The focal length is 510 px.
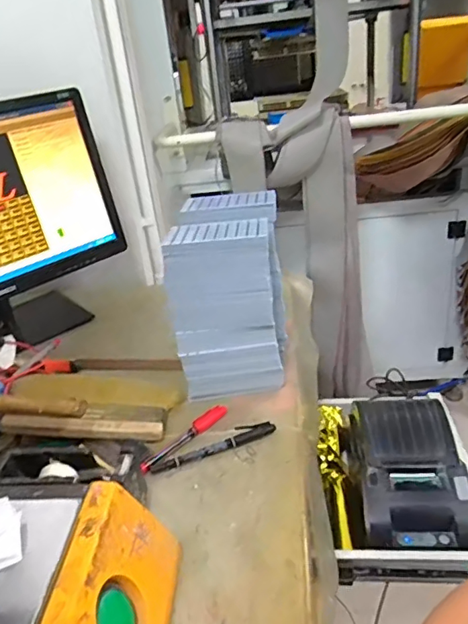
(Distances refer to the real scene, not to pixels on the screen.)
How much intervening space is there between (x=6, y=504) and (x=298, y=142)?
2.935 feet

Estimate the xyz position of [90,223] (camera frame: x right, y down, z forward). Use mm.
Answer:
(-242, -149, 844)

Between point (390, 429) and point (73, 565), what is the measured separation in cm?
48.7

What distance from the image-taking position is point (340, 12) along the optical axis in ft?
3.88

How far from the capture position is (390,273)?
1540 mm

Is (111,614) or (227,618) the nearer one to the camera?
(111,614)

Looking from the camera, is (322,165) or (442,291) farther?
(442,291)

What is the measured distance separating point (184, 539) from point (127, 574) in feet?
0.29

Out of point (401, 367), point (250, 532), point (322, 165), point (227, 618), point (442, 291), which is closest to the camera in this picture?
point (227, 618)

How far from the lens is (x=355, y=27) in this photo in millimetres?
1741

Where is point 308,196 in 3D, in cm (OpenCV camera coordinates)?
(16.9, -26.3, 114.2)

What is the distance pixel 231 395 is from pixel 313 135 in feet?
2.15

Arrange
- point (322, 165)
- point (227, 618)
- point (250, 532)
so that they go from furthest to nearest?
1. point (322, 165)
2. point (250, 532)
3. point (227, 618)

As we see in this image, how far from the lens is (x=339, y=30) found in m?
1.19

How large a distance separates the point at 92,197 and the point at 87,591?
2.092ft

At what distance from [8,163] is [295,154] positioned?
1.928 ft

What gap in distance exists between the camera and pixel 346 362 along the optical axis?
1.28m

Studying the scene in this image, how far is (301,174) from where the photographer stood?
1.10 meters

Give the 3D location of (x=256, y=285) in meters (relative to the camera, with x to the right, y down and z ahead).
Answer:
(0.025, -0.030, 0.562)

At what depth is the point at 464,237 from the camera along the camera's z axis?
1.39 m

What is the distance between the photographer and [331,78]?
1144 millimetres

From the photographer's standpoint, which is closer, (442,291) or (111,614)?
(111,614)

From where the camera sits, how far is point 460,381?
1.63 m
